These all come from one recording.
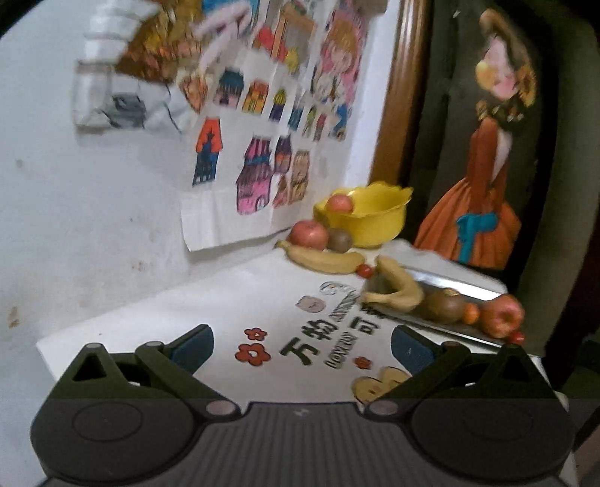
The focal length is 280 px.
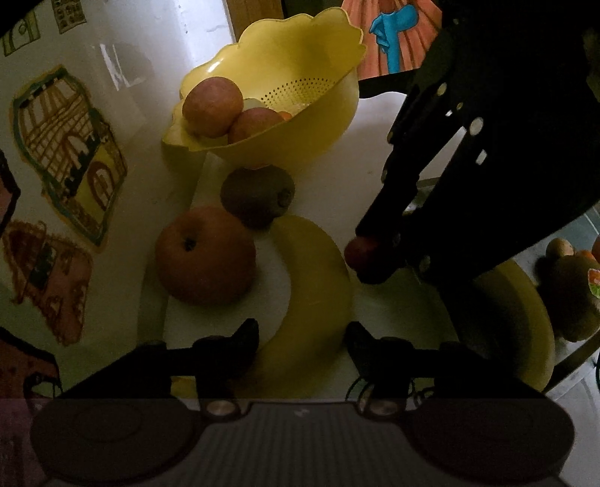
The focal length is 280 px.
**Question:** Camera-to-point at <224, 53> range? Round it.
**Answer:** Maybe 27 cm.

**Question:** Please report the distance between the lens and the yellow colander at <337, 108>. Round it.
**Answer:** I'd say 21 cm.

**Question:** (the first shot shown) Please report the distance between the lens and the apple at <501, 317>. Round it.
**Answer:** Close to 32 cm.

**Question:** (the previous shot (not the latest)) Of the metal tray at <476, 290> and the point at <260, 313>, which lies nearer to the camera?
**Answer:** I'd say the point at <260, 313>.

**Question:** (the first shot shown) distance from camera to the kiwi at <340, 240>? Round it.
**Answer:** Maybe 55 cm.

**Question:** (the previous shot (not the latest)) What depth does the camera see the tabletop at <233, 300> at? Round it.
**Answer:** Estimated at 31 cm.

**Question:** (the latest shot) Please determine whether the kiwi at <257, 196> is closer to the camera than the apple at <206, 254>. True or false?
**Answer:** false

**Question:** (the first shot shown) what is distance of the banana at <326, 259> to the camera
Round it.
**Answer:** The depth is 44 cm.

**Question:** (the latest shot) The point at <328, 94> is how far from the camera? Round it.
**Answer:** I'd estimate 18 cm.

